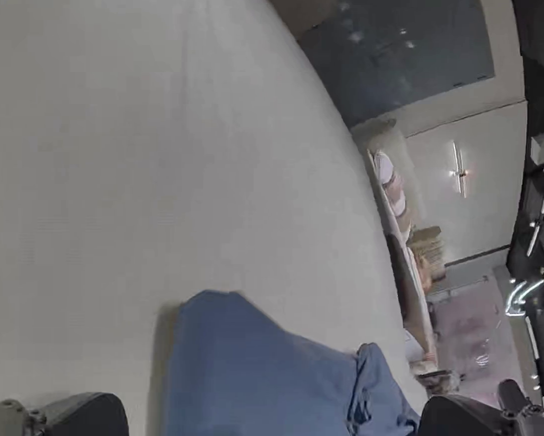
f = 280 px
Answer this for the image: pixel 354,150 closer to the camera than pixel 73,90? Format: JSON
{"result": false}

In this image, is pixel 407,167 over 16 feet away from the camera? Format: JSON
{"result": false}

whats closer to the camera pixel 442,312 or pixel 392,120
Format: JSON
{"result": "pixel 392,120"}

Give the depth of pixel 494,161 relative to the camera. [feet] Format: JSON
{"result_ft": 10.7}

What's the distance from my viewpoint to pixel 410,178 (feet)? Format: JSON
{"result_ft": 11.3}

